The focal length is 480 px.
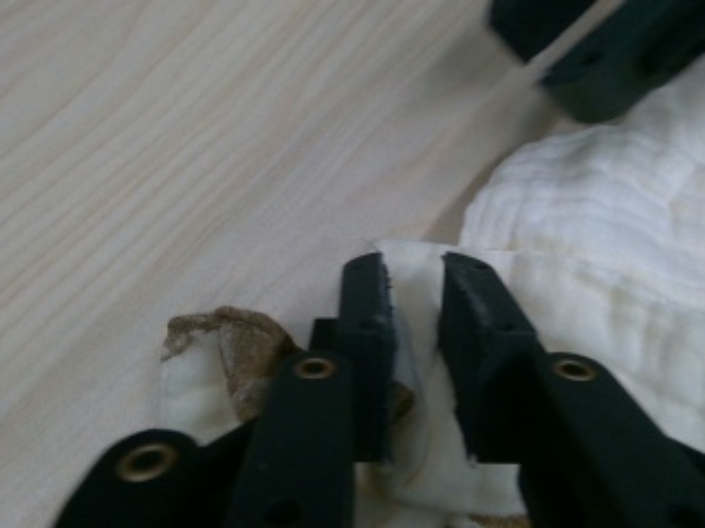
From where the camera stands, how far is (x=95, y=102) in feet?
0.524

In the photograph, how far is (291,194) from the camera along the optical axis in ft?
0.475

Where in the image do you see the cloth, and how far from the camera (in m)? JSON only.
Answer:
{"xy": [677, 221], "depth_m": 0.120}

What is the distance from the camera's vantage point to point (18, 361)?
0.123 meters

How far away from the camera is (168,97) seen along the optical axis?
0.161 metres

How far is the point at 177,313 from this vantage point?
0.422ft

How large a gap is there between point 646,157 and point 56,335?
6.33 inches

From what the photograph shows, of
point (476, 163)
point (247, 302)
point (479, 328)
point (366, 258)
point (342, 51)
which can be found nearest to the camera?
point (479, 328)

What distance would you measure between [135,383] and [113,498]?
0.074 m

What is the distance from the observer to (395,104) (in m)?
0.161

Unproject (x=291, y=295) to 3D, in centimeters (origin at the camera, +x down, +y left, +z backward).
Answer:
(0.9, 1.6, -13.1)

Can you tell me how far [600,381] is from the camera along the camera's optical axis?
65mm

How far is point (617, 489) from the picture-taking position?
0.155 feet

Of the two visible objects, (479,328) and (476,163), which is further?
(476,163)

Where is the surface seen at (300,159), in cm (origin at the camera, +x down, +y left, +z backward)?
(-3.3, 1.6, -15.0)

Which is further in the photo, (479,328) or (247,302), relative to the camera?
(247,302)

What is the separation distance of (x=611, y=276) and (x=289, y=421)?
69 mm
